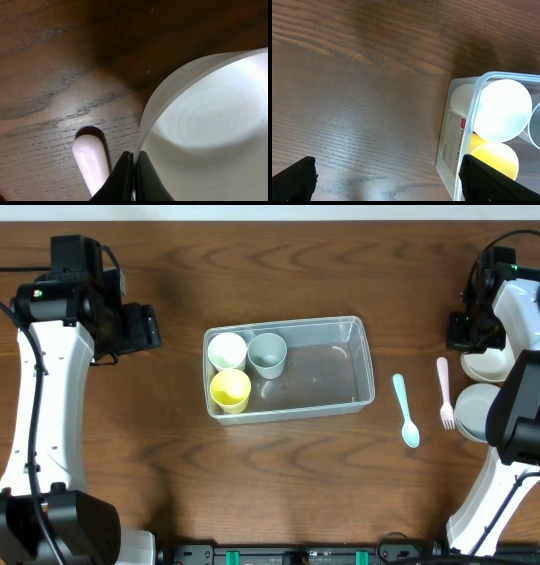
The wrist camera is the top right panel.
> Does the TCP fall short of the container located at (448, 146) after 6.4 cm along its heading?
yes
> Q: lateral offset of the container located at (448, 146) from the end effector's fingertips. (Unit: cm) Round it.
right 9
